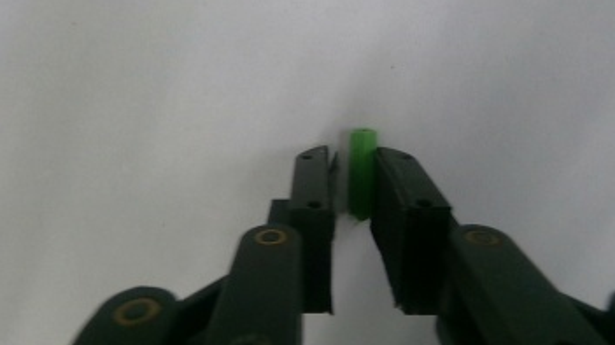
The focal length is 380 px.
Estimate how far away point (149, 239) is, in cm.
11.7
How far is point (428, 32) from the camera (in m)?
0.101
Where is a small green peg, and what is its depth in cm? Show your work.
Pixel: (363, 174)
Opposite edges: (360, 217), (364, 128)
Size in pixels = sqrt((364 - 360)^2 + (217 - 128)^2) = 89 px
Real size ≈ 2.4 cm
Distance from the camera = focal length * real size / size in pixels = 380 * 2.4 / 89 = 10.2 cm
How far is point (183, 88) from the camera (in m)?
0.105
